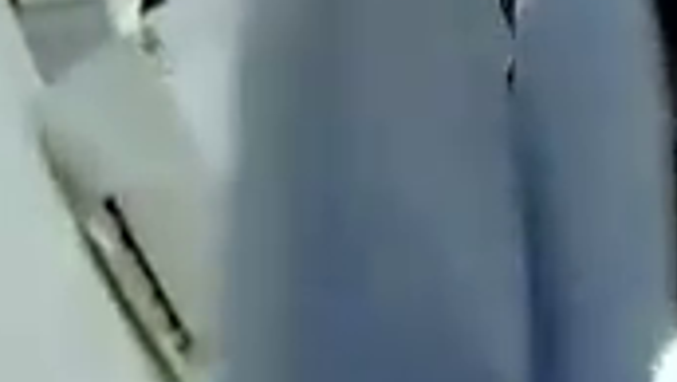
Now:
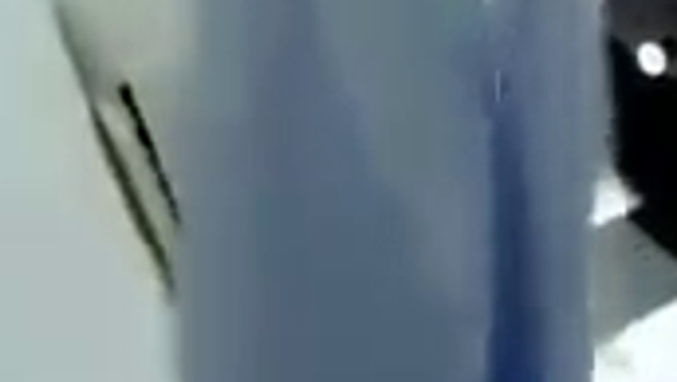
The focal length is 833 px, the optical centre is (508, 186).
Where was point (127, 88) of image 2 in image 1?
[112, 200]
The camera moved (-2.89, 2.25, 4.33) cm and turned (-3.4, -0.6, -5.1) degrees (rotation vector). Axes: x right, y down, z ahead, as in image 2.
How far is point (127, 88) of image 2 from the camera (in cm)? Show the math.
Same point in image 1: (112, 200)
Lens distortion: too large to triangulate
Estimated depth ~ 77.3 cm
